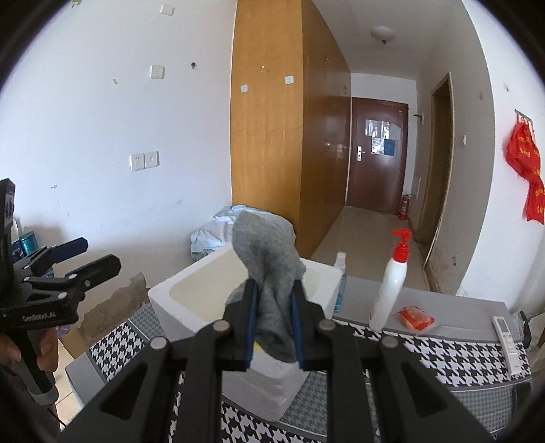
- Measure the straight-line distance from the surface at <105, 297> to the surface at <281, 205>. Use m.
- 1.325 meters
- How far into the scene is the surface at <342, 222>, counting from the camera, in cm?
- 294.0 centimeters
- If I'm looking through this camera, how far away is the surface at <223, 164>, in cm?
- 151.9 centimeters
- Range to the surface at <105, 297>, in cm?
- 83.0 centimeters
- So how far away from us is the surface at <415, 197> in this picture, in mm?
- 2659 millimeters
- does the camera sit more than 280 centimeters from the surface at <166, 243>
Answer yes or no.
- No
